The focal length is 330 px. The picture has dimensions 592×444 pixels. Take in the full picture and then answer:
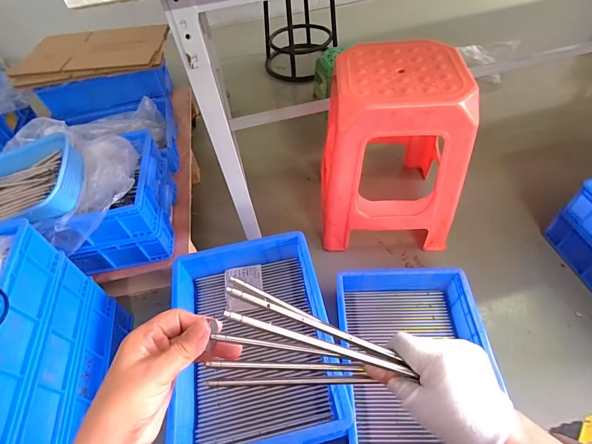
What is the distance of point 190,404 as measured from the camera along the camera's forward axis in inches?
24.31

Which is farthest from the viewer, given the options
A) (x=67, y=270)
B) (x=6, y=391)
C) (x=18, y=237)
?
(x=67, y=270)

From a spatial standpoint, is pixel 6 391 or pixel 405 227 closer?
pixel 6 391

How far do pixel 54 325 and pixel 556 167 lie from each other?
147.1 centimetres

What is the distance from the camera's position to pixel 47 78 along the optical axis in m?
1.063

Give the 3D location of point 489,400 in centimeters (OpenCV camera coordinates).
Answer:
(16.5, 15.2, 28.1)

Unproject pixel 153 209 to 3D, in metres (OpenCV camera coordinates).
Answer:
(-0.347, -0.032, 0.804)

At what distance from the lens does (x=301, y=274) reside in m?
0.790

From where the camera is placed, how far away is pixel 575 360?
74.5 cm

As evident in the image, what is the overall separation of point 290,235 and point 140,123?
0.664 metres

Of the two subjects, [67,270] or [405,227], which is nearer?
[67,270]

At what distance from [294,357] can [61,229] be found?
61.5cm

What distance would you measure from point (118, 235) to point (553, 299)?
3.576 ft

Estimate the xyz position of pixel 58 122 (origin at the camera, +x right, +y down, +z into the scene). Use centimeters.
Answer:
(-58.1, -24.4, 80.6)

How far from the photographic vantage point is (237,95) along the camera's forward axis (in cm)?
174.6

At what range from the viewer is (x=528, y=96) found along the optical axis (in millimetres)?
1407

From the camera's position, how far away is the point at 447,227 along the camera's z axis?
2.801 feet

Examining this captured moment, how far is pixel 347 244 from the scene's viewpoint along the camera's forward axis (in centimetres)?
93.5

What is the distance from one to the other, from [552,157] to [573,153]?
0.065 m

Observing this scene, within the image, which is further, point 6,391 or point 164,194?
point 164,194

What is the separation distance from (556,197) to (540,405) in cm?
72.0

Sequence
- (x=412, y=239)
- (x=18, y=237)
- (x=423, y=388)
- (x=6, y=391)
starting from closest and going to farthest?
(x=423, y=388), (x=6, y=391), (x=18, y=237), (x=412, y=239)

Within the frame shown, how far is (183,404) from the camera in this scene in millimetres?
583
